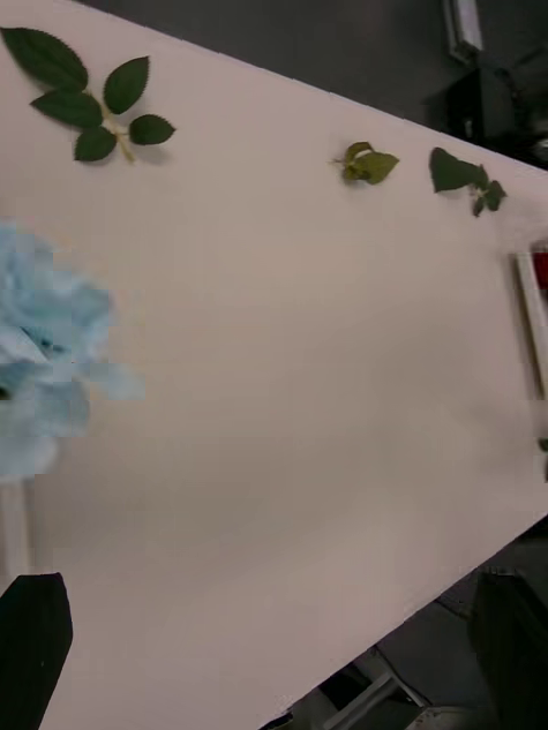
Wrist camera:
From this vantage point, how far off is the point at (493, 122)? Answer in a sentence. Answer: From the lens, the point at (493, 122) is about 2.244 meters away.
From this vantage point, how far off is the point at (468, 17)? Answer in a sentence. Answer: From the lens, the point at (468, 17) is about 2.412 meters away.
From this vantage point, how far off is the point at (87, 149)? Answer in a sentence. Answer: From the lens, the point at (87, 149) is about 0.410 meters away.
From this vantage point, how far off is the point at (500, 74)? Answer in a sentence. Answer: From the lens, the point at (500, 74) is about 2.649 meters away.
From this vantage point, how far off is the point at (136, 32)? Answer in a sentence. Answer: From the lens, the point at (136, 32) is about 0.456 meters away.
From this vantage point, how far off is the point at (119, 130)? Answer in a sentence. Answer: From the lens, the point at (119, 130) is about 0.429 meters away.
